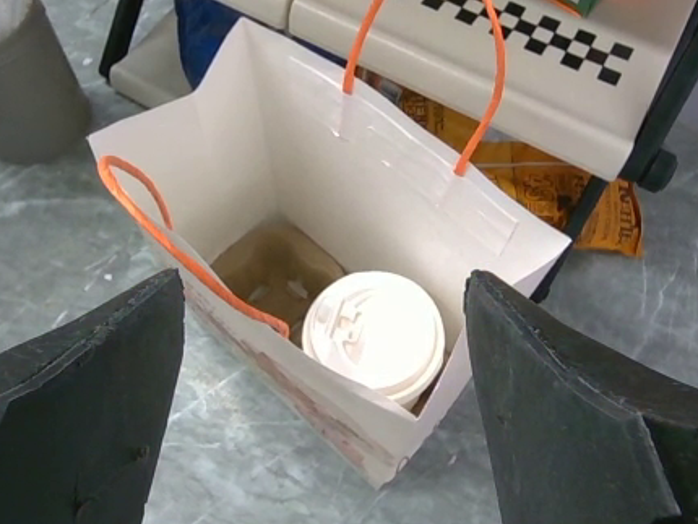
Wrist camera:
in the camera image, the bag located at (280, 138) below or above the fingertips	above
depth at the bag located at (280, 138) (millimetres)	419
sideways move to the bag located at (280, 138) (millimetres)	41 to the left
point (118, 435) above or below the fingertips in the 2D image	below
